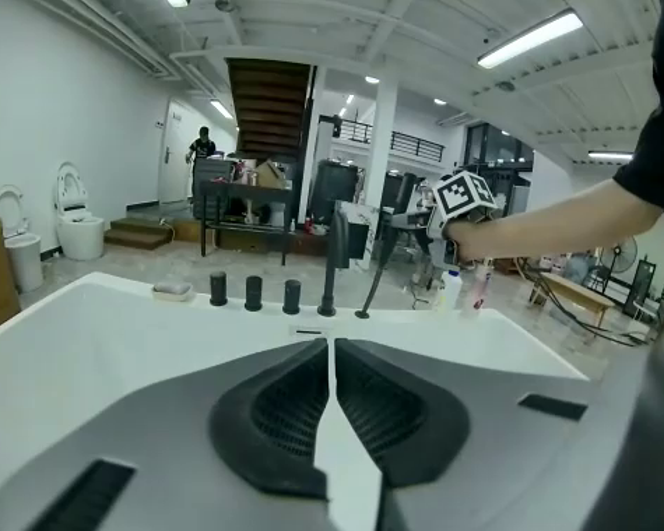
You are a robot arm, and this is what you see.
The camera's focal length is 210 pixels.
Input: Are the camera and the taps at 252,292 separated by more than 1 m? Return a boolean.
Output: False
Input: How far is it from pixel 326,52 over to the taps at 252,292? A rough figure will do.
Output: Pixel 326,52 and the taps at 252,292 are 3.0 m apart.
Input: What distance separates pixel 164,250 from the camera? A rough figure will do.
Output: The z-distance from the camera to pixel 164,250 is 2.0 m.
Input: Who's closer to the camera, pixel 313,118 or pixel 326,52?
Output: Between pixel 313,118 and pixel 326,52, the one more in the foreground is pixel 326,52.
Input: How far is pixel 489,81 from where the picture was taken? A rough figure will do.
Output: The range from the camera to pixel 489,81 is 1.8 m.
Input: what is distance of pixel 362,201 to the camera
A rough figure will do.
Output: Pixel 362,201 appears at a camera distance of 2.6 m.
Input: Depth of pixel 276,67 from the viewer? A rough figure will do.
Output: The camera's distance to pixel 276,67 comes out to 2.2 m.
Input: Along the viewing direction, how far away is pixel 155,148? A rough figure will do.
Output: The distance between the lens and pixel 155,148 is 2.6 m.
